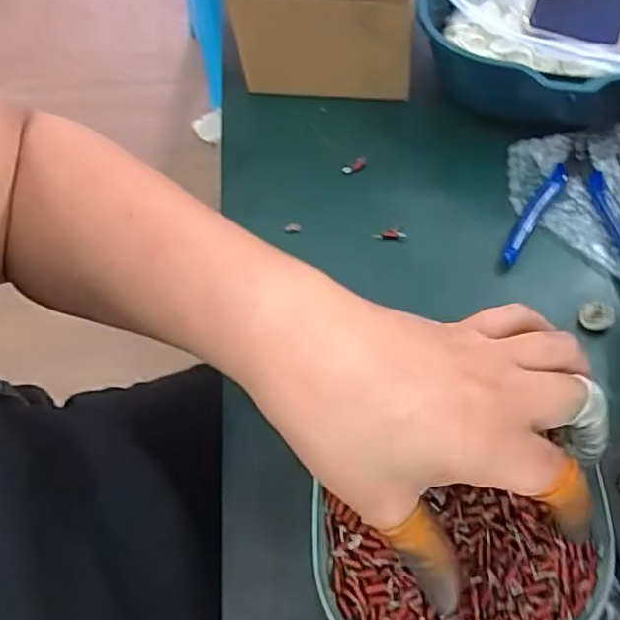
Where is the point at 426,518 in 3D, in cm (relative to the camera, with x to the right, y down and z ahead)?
(4.8, 8.0, 24.2)

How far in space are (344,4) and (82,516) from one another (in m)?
0.319

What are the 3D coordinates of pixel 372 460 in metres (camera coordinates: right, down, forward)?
(0.024, 0.053, 0.224)

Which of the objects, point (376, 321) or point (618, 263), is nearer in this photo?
point (376, 321)

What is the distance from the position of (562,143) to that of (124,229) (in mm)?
296

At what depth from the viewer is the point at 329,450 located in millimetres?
227

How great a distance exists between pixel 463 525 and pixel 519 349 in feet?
0.324

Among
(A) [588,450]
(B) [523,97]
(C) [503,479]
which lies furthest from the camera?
(B) [523,97]

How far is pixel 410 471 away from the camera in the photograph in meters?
0.224

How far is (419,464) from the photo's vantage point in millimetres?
222

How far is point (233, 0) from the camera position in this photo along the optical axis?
1.279 feet

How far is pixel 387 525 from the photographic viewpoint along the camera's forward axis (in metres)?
0.238

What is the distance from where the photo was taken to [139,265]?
266 millimetres

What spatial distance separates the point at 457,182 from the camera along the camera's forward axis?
16.07 inches

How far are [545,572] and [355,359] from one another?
0.465 feet

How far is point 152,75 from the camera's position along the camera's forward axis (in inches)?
67.90

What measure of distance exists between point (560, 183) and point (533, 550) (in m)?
0.234

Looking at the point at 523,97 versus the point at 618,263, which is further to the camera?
the point at 523,97

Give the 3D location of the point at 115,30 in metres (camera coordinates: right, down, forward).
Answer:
(-0.541, -0.808, 1.776)

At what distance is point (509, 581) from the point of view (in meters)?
0.272

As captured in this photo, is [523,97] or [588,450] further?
[523,97]

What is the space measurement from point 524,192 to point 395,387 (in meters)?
0.232

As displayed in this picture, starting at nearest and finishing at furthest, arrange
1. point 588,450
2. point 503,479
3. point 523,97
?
point 503,479 < point 588,450 < point 523,97
